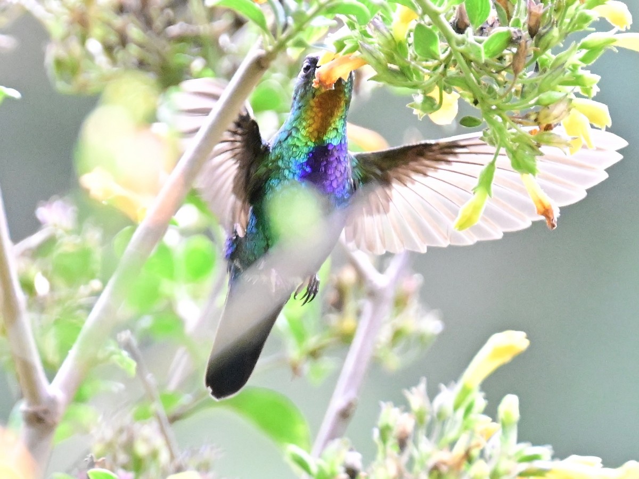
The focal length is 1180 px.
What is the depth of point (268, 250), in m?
0.270
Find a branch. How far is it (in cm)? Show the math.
Position in the image: (154, 226)
Endpoints: (63, 408), (259, 50)
Apparent size = sqrt((259 - 63)^2 + (408 - 50)^2) = 408 px
Actual size: about 7.4 cm
Depth = focal length * actual size / apparent size = 1180 * 7.4 / 408 = 21.4 cm
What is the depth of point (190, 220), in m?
0.302
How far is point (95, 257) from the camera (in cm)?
26.7
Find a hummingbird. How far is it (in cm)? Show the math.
Position in the image: (355, 198)
Endpoints: (221, 221), (623, 144)
Apparent size = sqrt((623 - 221)^2 + (221 - 144)^2) = 409 px
Actual size: about 9.2 cm
Depth = focal length * actual size / apparent size = 1180 * 9.2 / 409 = 26.5 cm
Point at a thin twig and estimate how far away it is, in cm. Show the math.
Position in the image: (360, 347)
Endpoints: (318, 454), (396, 255)
Apparent size = sqrt((396 - 318)^2 + (454 - 255)^2) = 214 px
Actual size: about 5.2 cm
Depth = focal length * actual size / apparent size = 1180 * 5.2 / 214 = 28.7 cm
